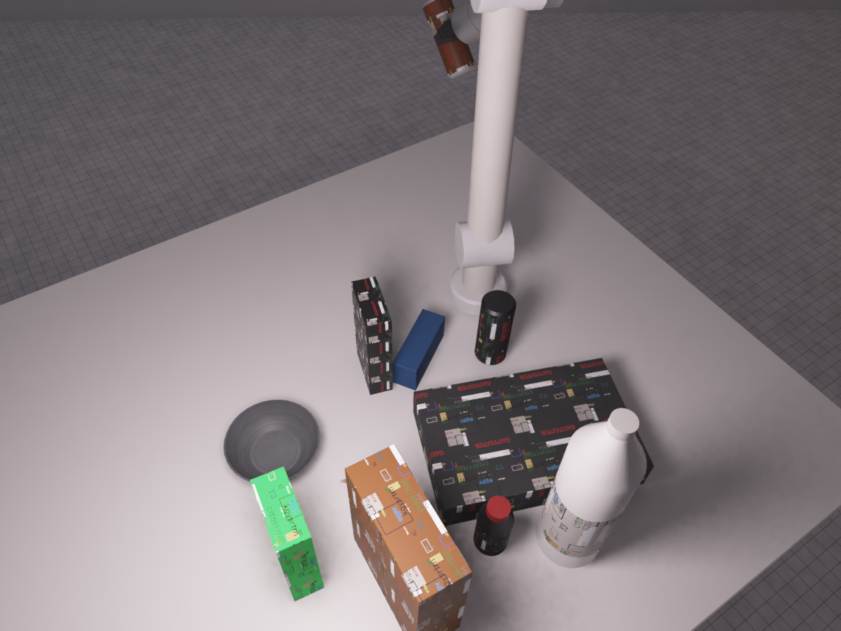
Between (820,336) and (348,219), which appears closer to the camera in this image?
(348,219)

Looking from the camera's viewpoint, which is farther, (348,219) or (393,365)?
(348,219)

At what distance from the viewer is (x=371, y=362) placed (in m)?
1.023

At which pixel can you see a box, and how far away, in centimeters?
(288, 533), 77.0 centimeters

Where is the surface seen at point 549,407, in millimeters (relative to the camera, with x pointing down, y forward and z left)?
(136, 1017, -191)

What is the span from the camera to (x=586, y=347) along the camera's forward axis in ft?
3.811

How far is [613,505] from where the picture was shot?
2.536ft

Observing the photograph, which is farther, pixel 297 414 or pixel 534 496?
pixel 297 414

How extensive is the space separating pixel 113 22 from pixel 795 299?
10.662ft

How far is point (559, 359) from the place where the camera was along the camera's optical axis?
1.145 metres

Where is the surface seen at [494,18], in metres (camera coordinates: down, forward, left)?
(-0.365, 0.848, -0.091)

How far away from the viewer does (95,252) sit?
2392mm

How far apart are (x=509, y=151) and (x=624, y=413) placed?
438 millimetres

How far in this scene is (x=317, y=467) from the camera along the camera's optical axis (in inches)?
39.79

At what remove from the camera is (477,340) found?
110.8 cm

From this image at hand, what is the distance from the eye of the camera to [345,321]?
46.65 inches

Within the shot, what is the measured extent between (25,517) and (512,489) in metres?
0.672

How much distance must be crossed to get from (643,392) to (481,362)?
0.262m
